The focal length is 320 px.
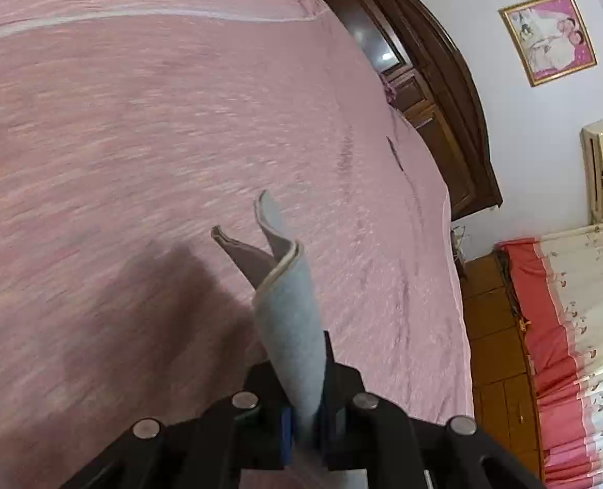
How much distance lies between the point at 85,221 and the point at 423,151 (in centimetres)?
172.5

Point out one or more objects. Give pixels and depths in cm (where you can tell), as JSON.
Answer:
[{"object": "grey pants", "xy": [291, 328]}, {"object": "pink bedspread", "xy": [115, 121], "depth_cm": 22.1}]

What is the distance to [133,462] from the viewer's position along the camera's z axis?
0.05m

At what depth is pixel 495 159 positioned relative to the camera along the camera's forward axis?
202.0 cm

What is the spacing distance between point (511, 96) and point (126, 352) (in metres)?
2.38

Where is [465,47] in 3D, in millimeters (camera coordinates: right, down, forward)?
(1011, -1230, 1561)

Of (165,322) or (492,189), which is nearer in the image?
(165,322)

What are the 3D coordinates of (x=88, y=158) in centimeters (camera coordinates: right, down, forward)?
(-15.1, -6.3, 19.2)

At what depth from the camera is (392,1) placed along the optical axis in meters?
1.43

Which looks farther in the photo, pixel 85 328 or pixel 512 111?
pixel 512 111

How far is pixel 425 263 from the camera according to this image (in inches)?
36.73

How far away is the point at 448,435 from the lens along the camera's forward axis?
63 millimetres

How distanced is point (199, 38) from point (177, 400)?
0.43 meters

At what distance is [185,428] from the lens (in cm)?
7.1

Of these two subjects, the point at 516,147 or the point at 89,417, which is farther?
the point at 516,147

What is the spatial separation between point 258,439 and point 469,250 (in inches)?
118.03

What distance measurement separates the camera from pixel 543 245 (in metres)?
2.28

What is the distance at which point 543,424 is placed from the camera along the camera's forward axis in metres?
1.37
